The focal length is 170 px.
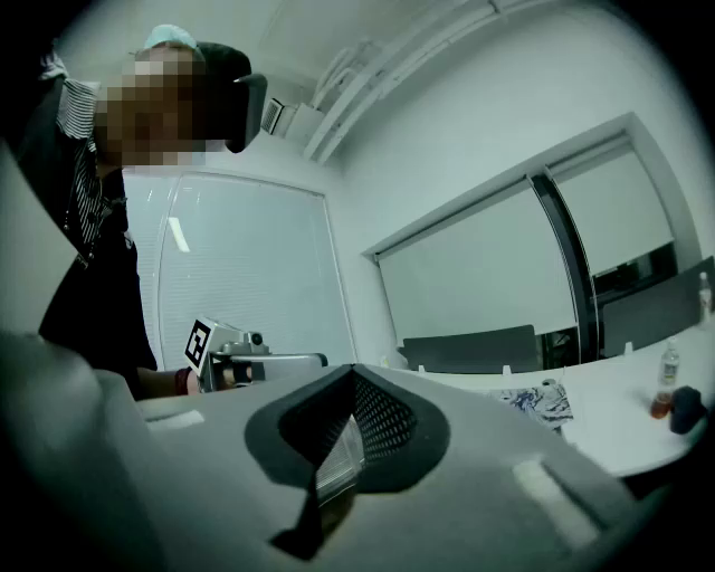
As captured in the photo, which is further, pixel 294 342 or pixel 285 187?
pixel 285 187

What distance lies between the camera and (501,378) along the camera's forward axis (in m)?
0.623

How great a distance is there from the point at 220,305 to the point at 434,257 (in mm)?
1386

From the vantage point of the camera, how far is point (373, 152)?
4.236 ft

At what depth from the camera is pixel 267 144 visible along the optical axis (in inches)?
46.68

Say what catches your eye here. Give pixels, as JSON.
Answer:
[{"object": "mat", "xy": [536, 406]}]

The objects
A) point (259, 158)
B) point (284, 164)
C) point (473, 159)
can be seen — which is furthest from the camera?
point (284, 164)

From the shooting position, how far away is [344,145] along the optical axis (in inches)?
63.61

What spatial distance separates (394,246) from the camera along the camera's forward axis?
137.8 centimetres

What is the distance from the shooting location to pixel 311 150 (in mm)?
1312

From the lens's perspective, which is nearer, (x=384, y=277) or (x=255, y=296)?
(x=255, y=296)

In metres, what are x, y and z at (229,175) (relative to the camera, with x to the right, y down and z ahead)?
(-0.939, -0.800, 0.950)

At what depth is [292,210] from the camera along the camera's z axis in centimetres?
121.2

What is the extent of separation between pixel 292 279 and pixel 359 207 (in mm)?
907

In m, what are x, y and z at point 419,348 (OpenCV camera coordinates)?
(0.425, 0.432, 1.047)

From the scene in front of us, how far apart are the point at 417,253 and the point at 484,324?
676 millimetres

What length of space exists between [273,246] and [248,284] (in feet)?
1.009

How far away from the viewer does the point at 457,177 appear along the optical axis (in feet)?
2.626
